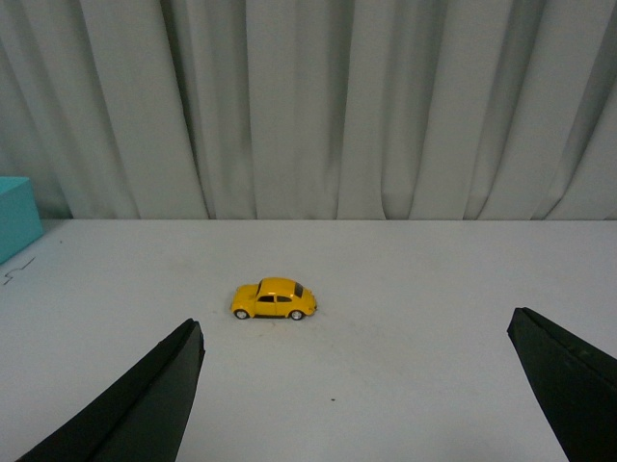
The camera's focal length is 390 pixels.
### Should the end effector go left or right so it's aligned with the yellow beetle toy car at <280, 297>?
left

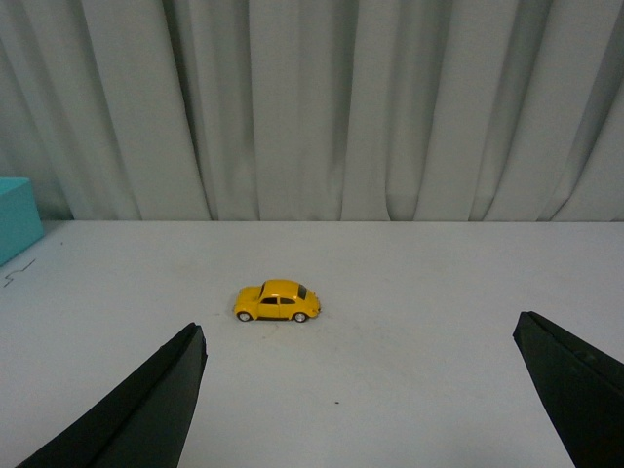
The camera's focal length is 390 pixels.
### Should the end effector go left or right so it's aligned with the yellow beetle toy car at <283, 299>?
left

